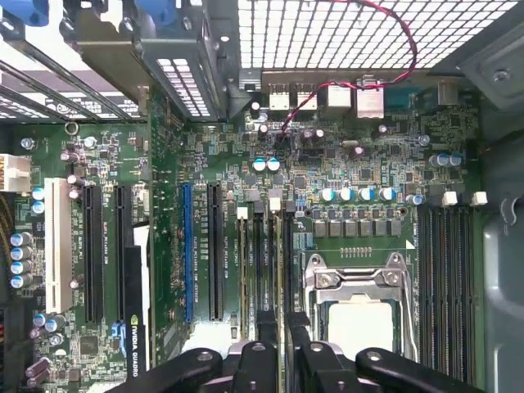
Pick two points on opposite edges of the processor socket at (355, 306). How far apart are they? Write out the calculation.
True size: about 7.2 cm
Opposite edges: (304, 307), (411, 306)
Apparent size = sqrt((411 - 304)^2 + (307 - 306)^2) = 107 px
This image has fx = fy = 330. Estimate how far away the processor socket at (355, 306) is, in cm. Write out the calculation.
Depth = focal length * true size / apparent size = 330 * 7.2 / 107 = 22.2 cm
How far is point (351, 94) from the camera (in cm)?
19.9
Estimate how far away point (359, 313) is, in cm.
21.5
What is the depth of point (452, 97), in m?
0.20
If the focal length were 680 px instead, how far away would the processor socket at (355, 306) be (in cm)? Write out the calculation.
Depth = focal length * true size / apparent size = 680 * 7.2 / 107 = 45.8 cm
